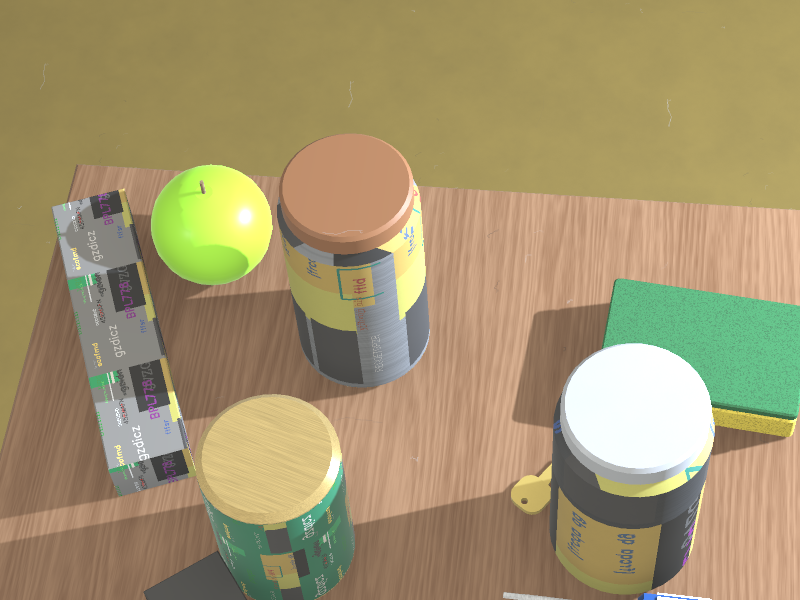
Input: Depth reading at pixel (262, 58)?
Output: 2.215 meters.
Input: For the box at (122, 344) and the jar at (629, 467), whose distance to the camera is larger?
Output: The box.
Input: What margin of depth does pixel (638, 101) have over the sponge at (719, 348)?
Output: 1.119 meters.
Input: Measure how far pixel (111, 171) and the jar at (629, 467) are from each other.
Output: 0.444 meters.
